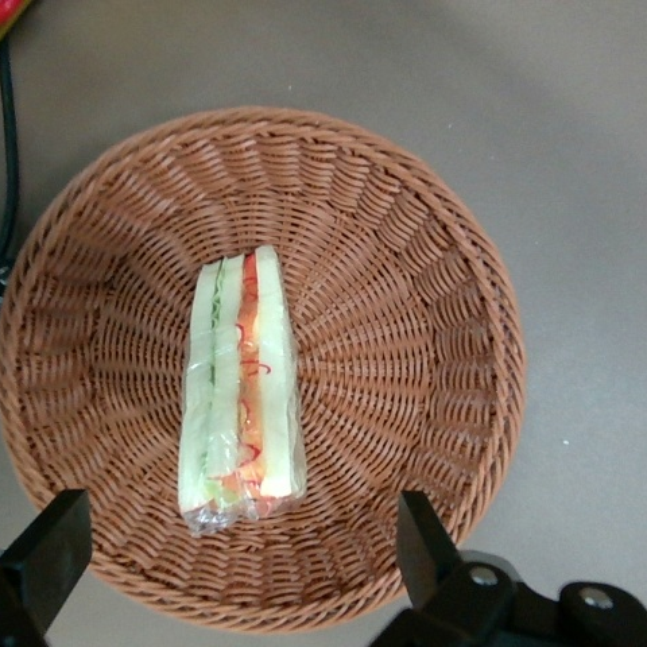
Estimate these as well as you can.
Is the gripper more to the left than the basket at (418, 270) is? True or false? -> true
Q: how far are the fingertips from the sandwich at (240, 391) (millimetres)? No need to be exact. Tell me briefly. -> 83 mm.
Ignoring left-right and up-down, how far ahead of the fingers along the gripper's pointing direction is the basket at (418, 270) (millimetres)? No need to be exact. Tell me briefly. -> Roughly 160 mm ahead of the tips.
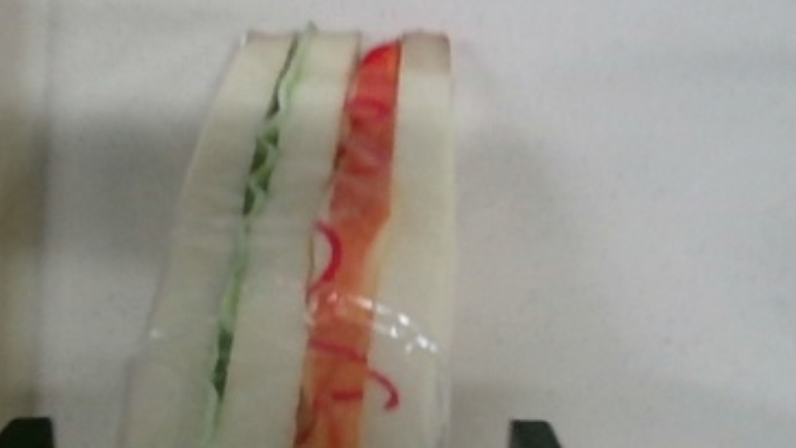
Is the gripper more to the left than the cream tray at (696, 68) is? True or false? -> true
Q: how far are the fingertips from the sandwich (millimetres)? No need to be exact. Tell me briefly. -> 30 mm.
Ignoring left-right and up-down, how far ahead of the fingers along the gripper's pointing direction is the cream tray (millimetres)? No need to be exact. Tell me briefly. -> Roughly 43 mm ahead of the tips.
